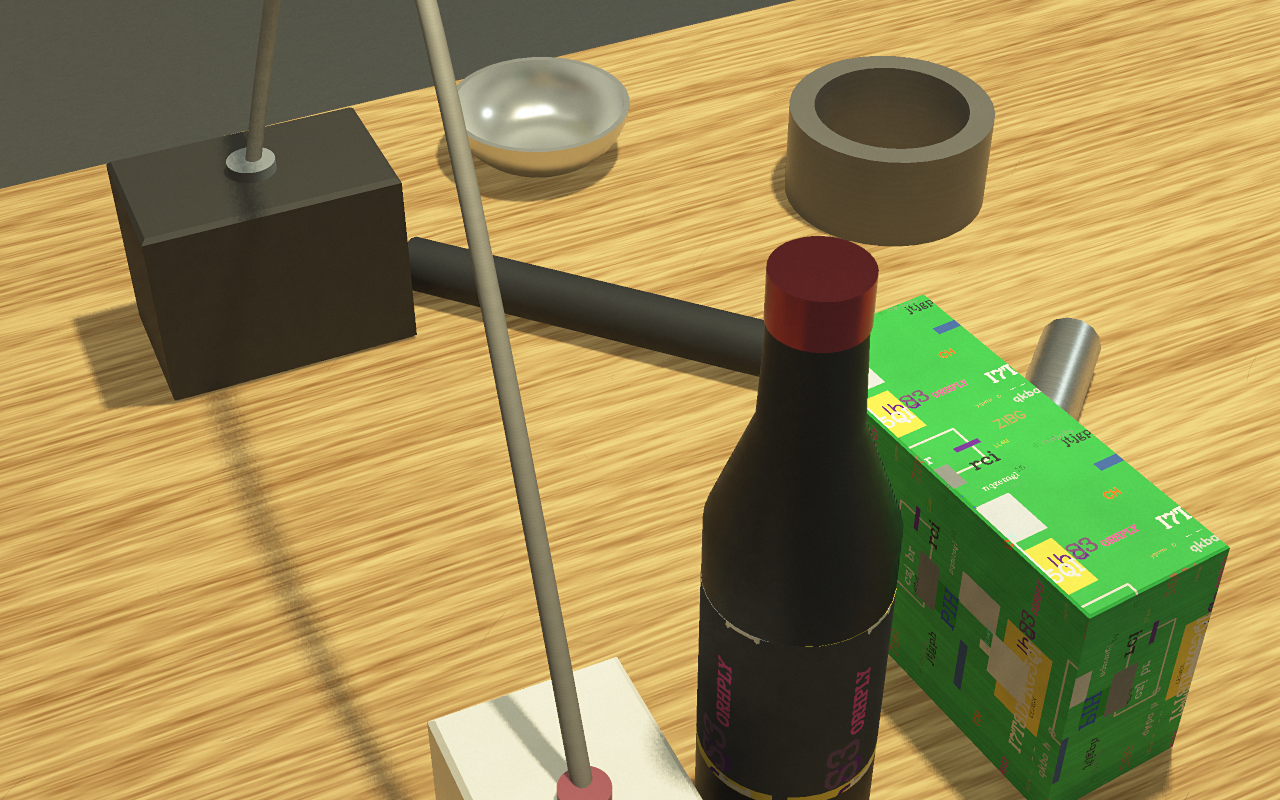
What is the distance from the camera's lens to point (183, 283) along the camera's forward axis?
0.772 meters

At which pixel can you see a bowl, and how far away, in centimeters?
(542, 114), 97.9 centimeters

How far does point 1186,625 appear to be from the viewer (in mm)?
612

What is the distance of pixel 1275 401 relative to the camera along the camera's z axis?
0.809m

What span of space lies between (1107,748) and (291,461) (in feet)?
1.158

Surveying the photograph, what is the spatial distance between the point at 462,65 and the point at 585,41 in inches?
6.28

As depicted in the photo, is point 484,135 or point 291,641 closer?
point 291,641

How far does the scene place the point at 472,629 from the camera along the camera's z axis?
2.315ft

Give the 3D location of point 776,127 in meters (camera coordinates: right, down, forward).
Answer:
(0.073, -0.145, 0.981)

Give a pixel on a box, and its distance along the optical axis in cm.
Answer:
(1031, 565), 59.1 cm

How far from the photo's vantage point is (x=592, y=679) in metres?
0.584

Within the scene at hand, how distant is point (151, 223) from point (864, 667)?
370 millimetres

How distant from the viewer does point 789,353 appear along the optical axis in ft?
1.630

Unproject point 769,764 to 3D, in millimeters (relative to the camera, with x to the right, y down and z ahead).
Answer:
(41, 115, 581)

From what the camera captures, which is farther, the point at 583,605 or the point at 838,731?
the point at 583,605

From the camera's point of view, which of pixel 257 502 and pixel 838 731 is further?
pixel 257 502

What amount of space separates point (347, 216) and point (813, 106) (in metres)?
0.250

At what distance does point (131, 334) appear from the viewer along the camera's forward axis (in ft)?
2.773

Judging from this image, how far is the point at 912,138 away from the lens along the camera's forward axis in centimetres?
95.6
